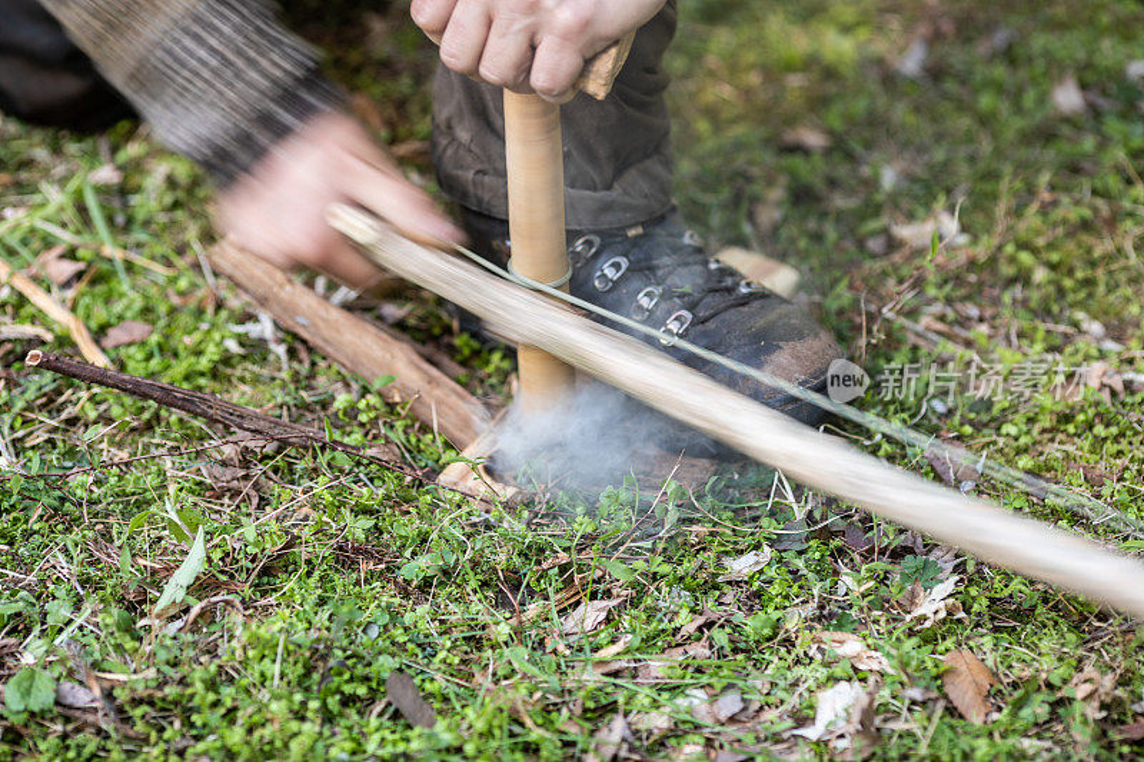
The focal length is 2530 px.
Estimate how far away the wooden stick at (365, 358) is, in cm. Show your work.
Edges: (214, 245), (482, 431)
Actual size ≈ 20.5 cm
Apparent size = √((482 − 214)² + (431 − 245)²) = 326 px
Depth = focal length × actual size ÷ apparent size = 2530 × 20.5 ÷ 326 = 159.1 cm
